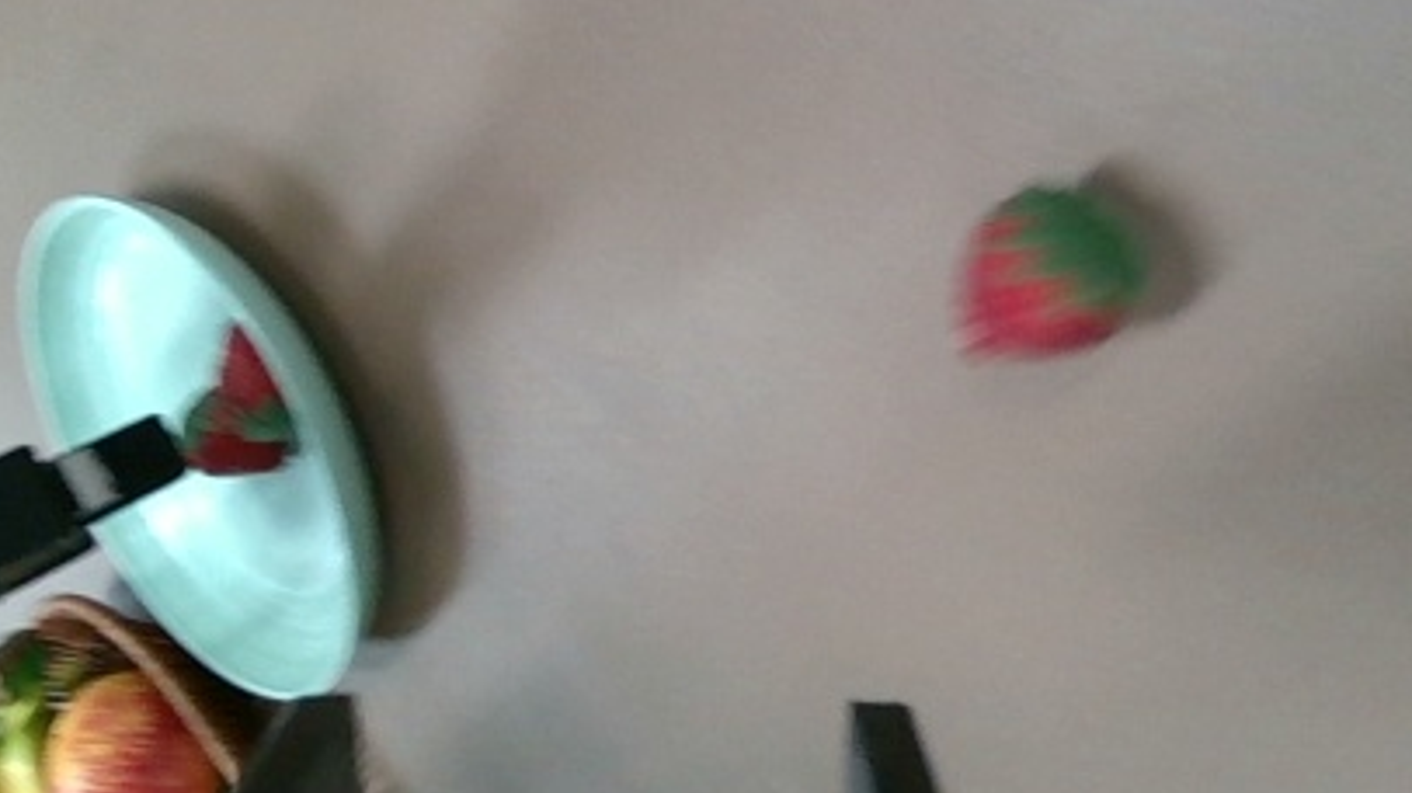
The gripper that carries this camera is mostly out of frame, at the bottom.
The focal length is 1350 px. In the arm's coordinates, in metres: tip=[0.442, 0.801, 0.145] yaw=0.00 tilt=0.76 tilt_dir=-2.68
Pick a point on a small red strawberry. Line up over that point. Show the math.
Small red strawberry: at (1055, 269)
Spot straight below the gripper: (1130, 329)
Offset right in the picture: about -0.011 m
Offset up in the picture: about 0.016 m
Picture right, in the arm's axes = (cos(yaw), sin(yaw)) = (cos(0.00), sin(0.00)) = (1.000, 0.000)
Picture up, in the arm's axes = (-sin(yaw), cos(yaw)) = (0.000, 1.000)
Move = offset right * picture right + offset up * picture up = -0.011 * (1.000, 0.000) + 0.016 * (0.000, 1.000) = (-0.011, 0.016) m
New position = tip + move = (0.442, 0.801) + (-0.011, 0.016) = (0.431, 0.817) m
Length of the move = sqrt((-0.011)^2 + 0.016^2) = 0.019 m
Lined up already (within 0.02 m)? 0.019 < 0.02, so yes
